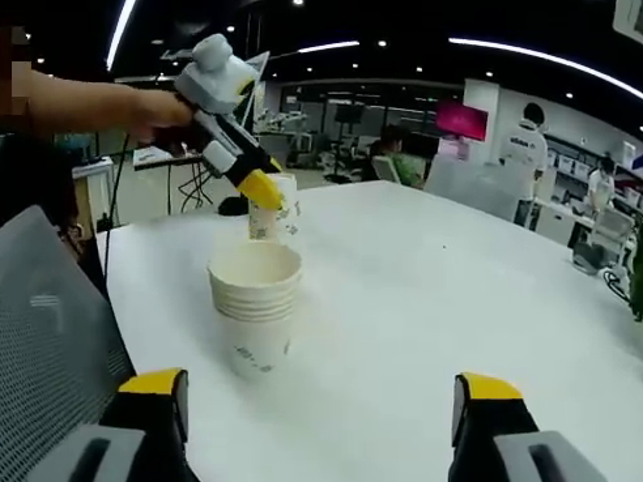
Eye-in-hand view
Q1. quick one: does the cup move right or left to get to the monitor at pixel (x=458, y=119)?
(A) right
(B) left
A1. A

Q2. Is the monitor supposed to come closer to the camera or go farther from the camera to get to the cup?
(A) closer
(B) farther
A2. A

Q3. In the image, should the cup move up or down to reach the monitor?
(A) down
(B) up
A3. B

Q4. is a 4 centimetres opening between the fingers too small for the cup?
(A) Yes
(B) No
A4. A

